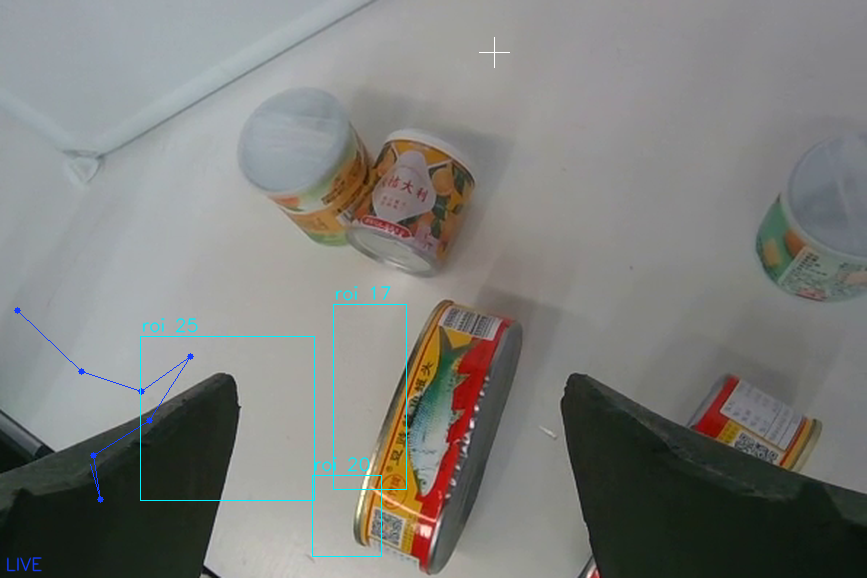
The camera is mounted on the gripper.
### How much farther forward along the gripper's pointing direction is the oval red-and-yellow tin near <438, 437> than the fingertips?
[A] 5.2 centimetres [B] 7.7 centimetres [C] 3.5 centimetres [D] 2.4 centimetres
A

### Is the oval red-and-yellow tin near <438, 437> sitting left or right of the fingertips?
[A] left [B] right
B

